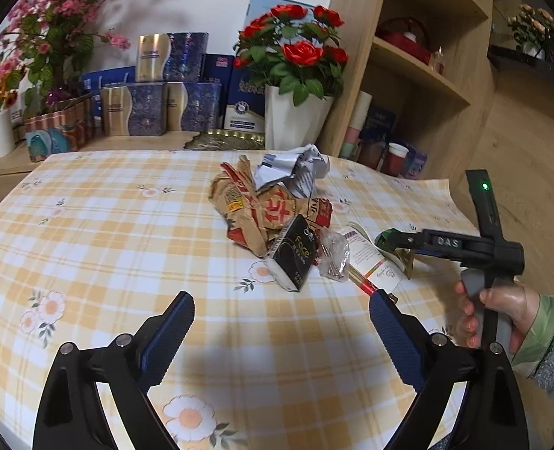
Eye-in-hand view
Tell me how far into the scene the checked tablecloth at (131, 240) sits, measured from the camera. Measure in m. Number only. Answer: 0.235
Tell me which of the black box at (295, 255) and the white carton at (368, 259) sits nearer to the lens. Answer: black box
At what distance from the camera does point (130, 324) appear? Measure in m. Number only. Answer: 0.160
Please estimate how far the black box at (295, 255) lies from point (113, 207). Measure in m. Number only. Answer: 0.263
Report the depth value at point (338, 68). Measure in m. Number only. Answer: 0.428
Which one is more distant from the lens: point (361, 362) or point (113, 207)? Answer: point (113, 207)
Estimate the distance between the camera and point (195, 165). Measure in m. Number only. Answer: 0.411
Which one is more distant from the lens: point (202, 383) or point (250, 112)? Answer: point (250, 112)
